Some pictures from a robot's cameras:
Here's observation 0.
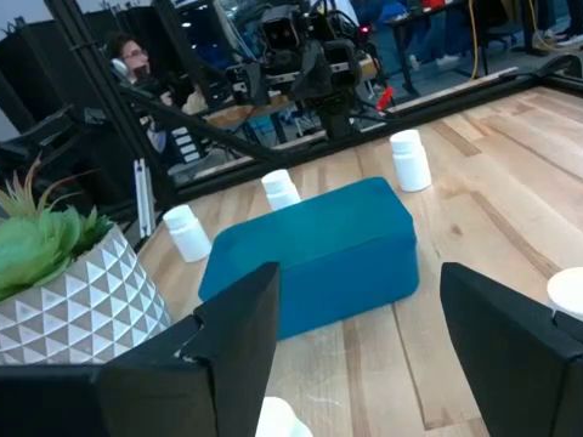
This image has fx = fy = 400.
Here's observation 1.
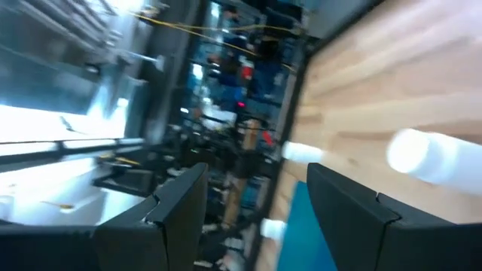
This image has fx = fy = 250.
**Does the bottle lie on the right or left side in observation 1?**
Right

